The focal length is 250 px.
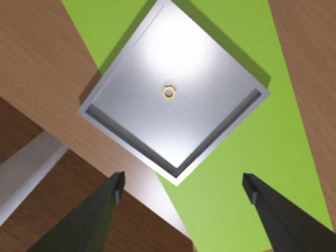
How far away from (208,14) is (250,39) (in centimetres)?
5.7

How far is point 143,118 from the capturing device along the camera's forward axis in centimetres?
33.6

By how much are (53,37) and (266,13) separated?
9.87 inches

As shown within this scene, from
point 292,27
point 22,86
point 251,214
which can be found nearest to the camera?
point 292,27

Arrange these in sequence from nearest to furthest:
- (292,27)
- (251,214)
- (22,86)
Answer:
(292,27) < (22,86) < (251,214)

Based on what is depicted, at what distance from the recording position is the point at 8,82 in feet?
1.08

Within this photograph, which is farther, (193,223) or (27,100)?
(193,223)

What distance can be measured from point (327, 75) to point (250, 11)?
0.12m

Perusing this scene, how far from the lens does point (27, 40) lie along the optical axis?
30.9 cm

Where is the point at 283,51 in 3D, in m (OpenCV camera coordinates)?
(0.137, -0.088, 0.300)

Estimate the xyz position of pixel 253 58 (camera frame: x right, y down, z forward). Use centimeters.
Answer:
(10.2, -8.1, 30.4)

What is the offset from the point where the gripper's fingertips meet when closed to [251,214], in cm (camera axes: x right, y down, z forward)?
(11.9, 10.3, 23.0)

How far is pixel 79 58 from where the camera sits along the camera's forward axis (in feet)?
1.03

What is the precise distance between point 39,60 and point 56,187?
0.55 meters

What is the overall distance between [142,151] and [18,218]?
46.6 cm

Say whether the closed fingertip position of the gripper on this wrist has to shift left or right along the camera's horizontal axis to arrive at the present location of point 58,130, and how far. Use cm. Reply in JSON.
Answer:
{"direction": "left", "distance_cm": 16.2}

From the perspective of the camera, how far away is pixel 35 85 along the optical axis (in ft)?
1.08

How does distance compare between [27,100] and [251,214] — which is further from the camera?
[251,214]

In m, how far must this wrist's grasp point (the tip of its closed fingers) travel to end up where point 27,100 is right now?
0.27

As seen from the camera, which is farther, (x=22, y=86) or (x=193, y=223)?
(x=193, y=223)

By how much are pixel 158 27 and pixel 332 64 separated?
0.21 m

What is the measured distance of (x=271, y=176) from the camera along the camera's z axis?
0.36 meters

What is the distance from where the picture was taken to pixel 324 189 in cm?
36.8

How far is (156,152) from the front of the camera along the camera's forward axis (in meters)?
0.35

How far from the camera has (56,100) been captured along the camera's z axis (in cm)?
33.6

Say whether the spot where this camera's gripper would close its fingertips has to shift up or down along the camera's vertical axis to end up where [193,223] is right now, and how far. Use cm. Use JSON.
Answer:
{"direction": "down", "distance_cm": 12.2}

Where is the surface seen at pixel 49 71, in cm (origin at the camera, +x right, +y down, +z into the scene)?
(-15.0, -6.9, 32.2)
